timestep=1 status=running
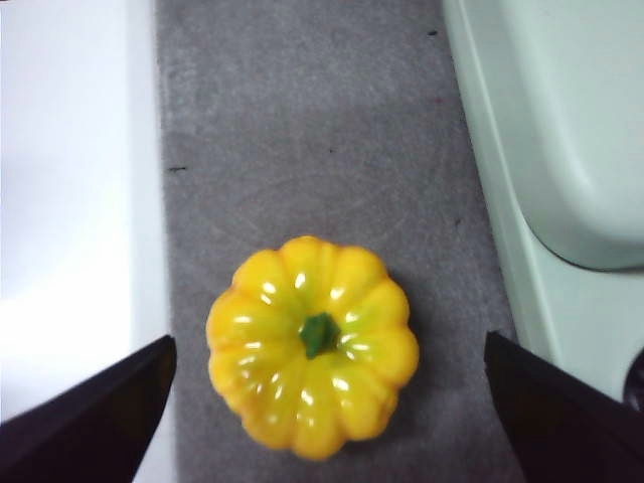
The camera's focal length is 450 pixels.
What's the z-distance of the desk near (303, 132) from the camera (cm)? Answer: 23.6
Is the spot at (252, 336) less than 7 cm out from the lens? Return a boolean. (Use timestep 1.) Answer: false
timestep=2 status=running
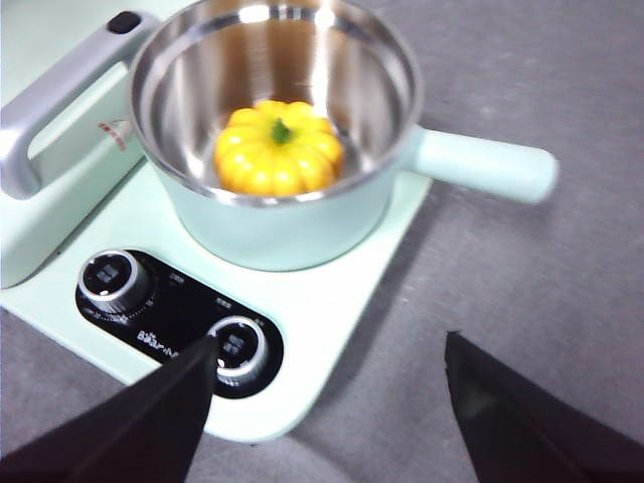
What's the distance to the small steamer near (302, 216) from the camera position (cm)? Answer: 22.8
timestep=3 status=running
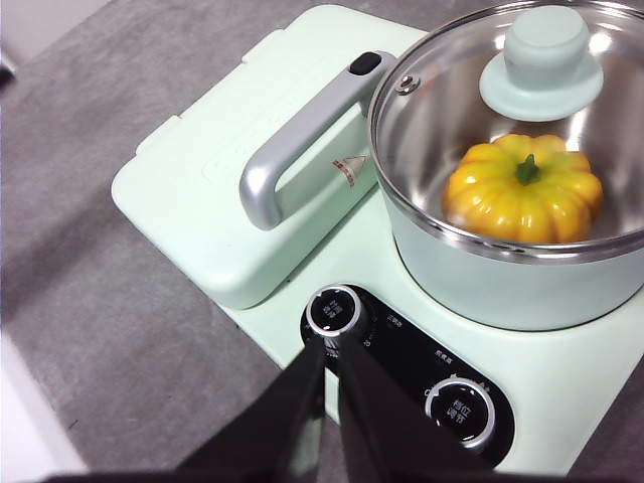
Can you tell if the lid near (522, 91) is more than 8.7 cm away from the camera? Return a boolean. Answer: true
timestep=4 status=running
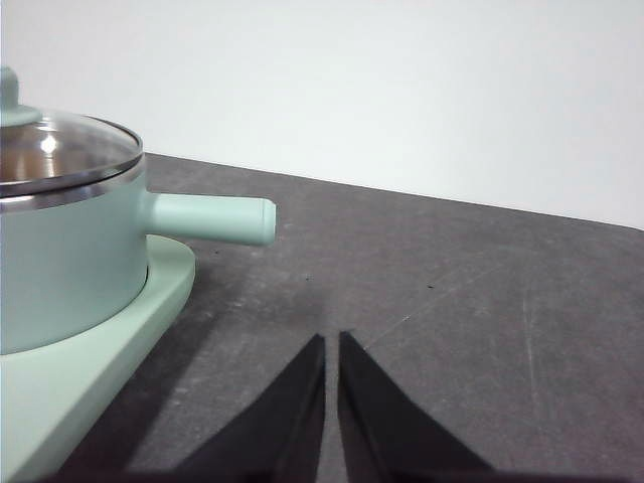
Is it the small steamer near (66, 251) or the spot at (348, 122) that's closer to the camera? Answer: small steamer near (66, 251)
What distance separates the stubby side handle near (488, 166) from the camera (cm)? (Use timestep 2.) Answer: 25.9
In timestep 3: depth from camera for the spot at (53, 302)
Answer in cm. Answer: 41.9
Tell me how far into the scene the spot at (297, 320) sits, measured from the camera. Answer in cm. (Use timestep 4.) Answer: 39.2
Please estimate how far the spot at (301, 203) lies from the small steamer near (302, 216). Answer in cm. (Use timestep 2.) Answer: 1.3
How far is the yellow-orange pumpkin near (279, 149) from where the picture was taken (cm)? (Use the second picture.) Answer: 26.8
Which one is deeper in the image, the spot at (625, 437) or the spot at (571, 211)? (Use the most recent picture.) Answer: spot at (571, 211)
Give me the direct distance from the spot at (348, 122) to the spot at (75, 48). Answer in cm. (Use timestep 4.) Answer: 44.3
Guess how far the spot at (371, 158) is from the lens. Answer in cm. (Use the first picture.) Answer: 23.2
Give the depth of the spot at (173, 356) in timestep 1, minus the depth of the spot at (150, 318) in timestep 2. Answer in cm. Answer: -14.6
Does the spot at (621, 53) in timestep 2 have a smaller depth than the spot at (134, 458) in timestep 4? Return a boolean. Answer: false
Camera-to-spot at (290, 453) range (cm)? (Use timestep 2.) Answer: 28.9
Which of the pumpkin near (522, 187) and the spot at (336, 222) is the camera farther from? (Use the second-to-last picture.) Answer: spot at (336, 222)
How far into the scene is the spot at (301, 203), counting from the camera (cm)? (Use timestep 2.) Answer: 21.7
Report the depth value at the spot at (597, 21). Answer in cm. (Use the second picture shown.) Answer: 50.8
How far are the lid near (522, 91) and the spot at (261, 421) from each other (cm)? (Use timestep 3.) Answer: 17.7
